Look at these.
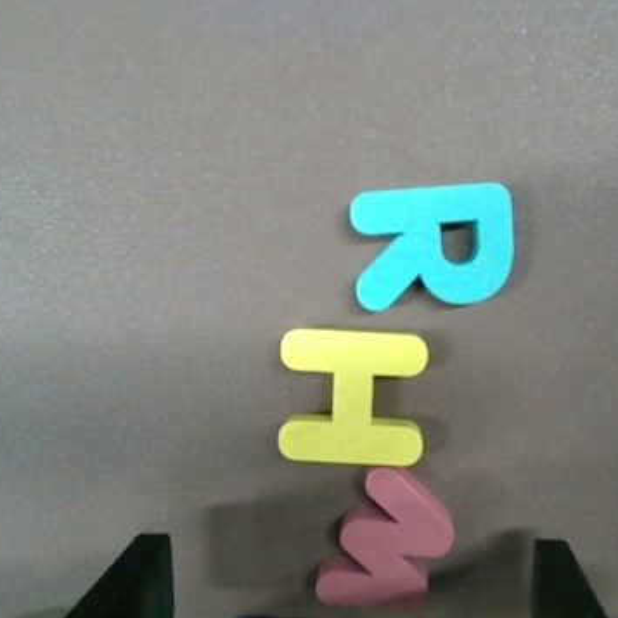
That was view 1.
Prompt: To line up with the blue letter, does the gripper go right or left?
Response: right

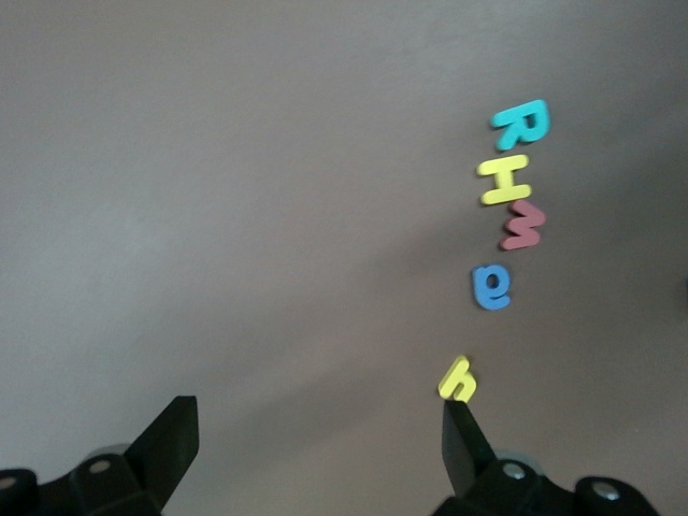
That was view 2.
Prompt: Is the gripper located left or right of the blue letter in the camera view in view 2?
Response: left

